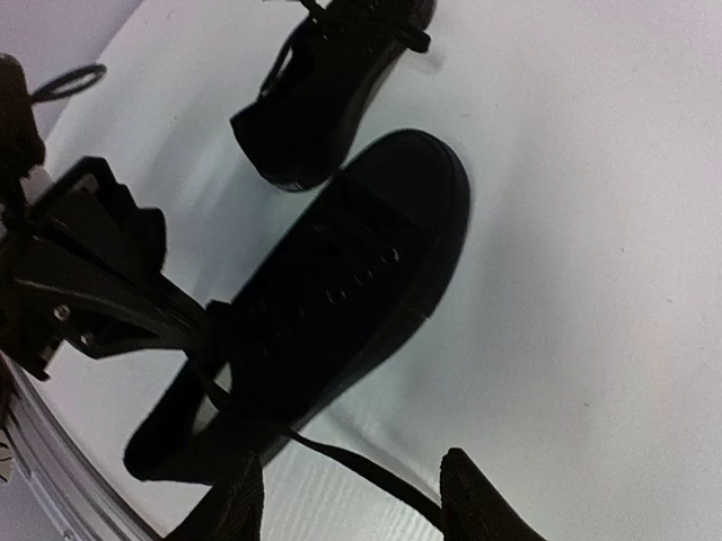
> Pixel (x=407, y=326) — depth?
198 mm
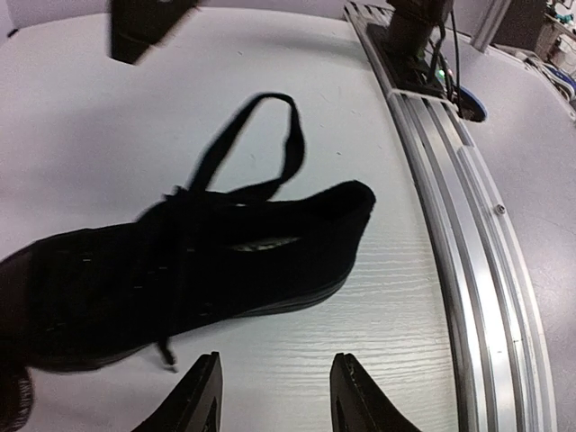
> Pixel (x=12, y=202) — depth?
203 mm
